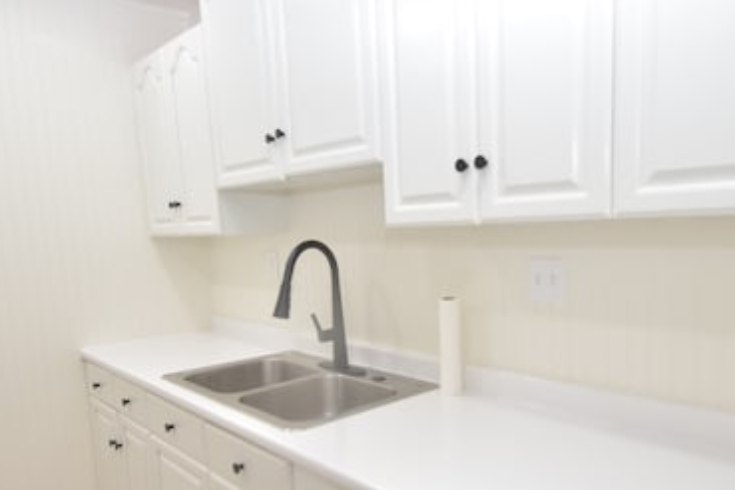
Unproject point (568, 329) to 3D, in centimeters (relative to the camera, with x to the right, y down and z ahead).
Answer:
(51, 22, 134)

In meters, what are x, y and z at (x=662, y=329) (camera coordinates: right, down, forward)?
(0.66, 0.19, 1.16)

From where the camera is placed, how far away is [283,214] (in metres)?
2.26

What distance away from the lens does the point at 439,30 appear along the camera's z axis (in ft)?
4.05

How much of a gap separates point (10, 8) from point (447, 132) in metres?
2.06

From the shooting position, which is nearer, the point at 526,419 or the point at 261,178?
the point at 526,419

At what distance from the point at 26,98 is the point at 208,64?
3.03 ft

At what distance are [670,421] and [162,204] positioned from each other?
2140 millimetres

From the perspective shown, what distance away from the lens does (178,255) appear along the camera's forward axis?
276cm

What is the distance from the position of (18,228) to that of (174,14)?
47.8 inches

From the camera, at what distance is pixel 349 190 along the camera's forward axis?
2.01 meters

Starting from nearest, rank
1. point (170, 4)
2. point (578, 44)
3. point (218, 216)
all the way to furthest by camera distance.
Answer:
point (578, 44)
point (218, 216)
point (170, 4)

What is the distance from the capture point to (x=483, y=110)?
46.0 inches

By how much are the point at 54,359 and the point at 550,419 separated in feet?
6.95

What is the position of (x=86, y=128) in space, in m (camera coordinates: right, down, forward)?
(-1.22, -0.50, 2.52)

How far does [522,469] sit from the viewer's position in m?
1.03

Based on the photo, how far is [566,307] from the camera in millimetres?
1342

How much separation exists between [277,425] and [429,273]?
65 cm

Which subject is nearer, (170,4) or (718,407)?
(718,407)

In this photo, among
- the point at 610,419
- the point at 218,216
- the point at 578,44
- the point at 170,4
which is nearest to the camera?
the point at 578,44

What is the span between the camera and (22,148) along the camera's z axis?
2376 millimetres

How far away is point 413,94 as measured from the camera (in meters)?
1.30

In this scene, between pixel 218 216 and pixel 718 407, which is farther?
pixel 218 216
